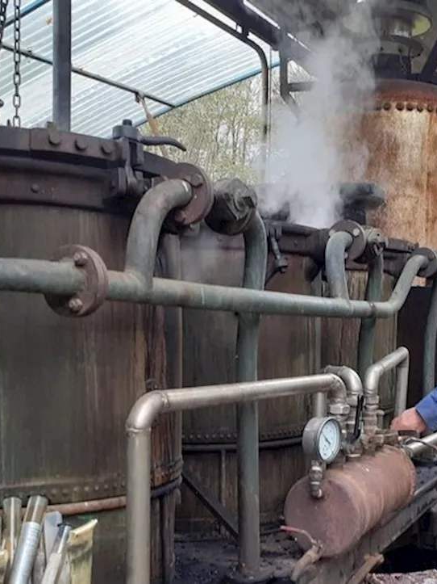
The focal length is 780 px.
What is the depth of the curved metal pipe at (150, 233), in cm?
194.6
